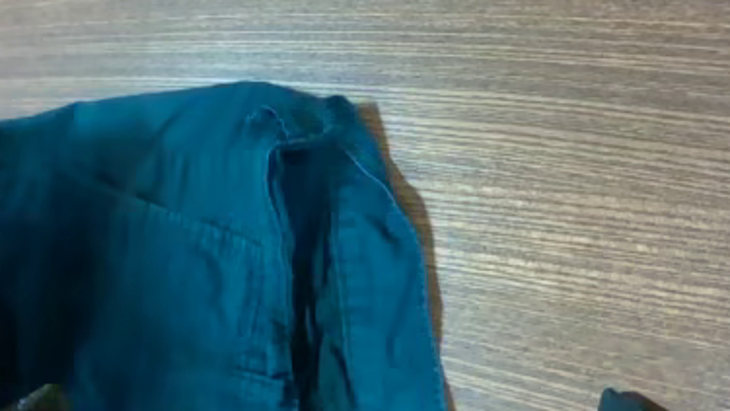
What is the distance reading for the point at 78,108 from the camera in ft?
1.12

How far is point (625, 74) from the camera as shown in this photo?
0.24 meters

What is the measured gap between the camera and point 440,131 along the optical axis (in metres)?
0.27

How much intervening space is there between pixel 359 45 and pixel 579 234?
128 mm

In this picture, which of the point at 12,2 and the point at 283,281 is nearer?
the point at 283,281

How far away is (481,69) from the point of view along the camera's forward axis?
0.26 metres

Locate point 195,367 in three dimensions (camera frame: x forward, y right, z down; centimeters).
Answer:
(29.1, -7.8, 7.4)

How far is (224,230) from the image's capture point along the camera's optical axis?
0.960ft

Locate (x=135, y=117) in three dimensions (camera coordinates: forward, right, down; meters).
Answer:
(0.324, -0.120, -0.046)

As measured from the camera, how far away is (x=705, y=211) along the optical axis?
0.734 feet

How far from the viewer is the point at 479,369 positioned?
0.820 feet

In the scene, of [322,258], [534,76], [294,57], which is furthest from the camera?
[294,57]

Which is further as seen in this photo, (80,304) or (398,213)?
(80,304)

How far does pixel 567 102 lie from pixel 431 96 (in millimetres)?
56

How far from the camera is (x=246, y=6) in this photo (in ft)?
1.04

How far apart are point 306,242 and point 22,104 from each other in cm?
22.6

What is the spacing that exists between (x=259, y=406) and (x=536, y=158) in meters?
0.16

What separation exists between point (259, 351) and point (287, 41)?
0.15 meters

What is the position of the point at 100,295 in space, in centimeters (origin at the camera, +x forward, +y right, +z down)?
(31.8, -13.5, 4.5)

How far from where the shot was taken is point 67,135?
1.115 feet

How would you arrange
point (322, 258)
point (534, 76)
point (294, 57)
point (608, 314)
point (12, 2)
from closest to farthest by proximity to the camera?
point (608, 314) → point (534, 76) → point (322, 258) → point (294, 57) → point (12, 2)

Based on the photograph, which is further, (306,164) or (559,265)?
(306,164)

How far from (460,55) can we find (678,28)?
8.3cm
